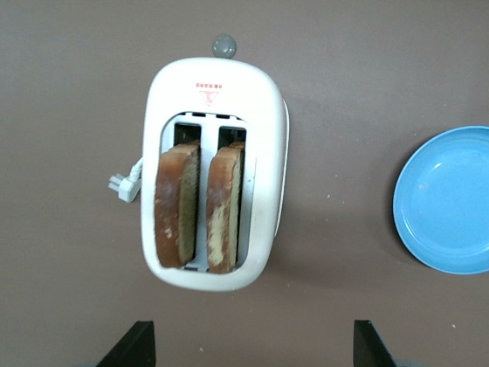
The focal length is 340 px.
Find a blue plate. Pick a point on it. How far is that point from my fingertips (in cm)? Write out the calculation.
Where the fingertips would meet: pixel (254, 327), depth ≈ 16.4 cm
Blue plate: pixel (470, 196), depth ≈ 45.4 cm
Forward = object depth - fingertip depth = 45.4 - 16.4 = 29.0 cm
Right of the fingertips ≈ 27.2 cm
Down from the fingertips ≈ -6.7 cm
Distance = √(forward² + right² + down²) = √(29.0² + 27.2² + (-6.7)²) = 40.3 cm
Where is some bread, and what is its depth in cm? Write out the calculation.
Position in the image: (179, 164)
Opposite edges: (172, 267), (179, 145)
Span in the image = √((179 - 172)² + (267 - 145)²) = 122 px
Physical span ≈ 10.3 cm
Depth = focal length · physical span / span in the image = 340 · 10.3 / 122 = 28.7 cm
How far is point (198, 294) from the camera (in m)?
0.502
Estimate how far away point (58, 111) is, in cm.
46.7
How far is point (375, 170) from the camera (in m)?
0.462
